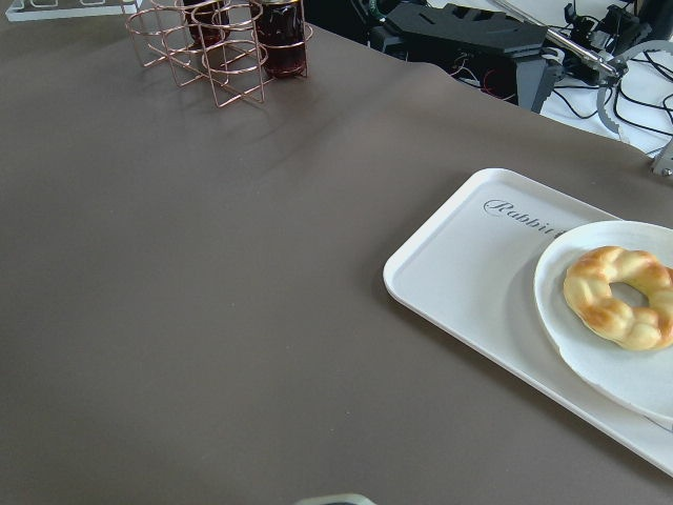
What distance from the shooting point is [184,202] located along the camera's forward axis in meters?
0.545

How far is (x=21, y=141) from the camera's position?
0.627 meters

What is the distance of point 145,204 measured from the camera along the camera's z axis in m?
0.543

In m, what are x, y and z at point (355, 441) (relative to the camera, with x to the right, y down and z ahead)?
(0.014, 0.143, 0.367)

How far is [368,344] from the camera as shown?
0.420 metres

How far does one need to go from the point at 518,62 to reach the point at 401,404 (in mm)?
540

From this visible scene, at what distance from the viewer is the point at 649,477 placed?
34.4 centimetres

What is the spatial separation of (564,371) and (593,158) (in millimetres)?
299

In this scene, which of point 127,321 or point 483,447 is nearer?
point 483,447

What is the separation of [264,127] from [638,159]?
45.6cm

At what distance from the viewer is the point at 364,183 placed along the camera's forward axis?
0.557 m

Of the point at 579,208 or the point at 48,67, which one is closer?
the point at 579,208

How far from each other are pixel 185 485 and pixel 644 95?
93.6 cm

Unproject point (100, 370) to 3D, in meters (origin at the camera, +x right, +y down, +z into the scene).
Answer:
(-0.200, 0.101, 0.410)

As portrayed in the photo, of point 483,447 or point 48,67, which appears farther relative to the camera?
point 48,67

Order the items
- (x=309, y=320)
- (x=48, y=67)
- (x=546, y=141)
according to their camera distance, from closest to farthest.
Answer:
(x=309, y=320), (x=546, y=141), (x=48, y=67)

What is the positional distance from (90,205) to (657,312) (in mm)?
568

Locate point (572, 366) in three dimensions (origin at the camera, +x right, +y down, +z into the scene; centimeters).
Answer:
(18.4, 9.0, 38.0)

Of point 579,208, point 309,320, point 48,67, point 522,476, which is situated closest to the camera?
point 522,476

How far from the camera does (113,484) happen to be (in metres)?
0.350

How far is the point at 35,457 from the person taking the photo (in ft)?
1.194

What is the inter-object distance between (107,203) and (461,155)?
414 mm

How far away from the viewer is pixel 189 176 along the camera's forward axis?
57.3 cm
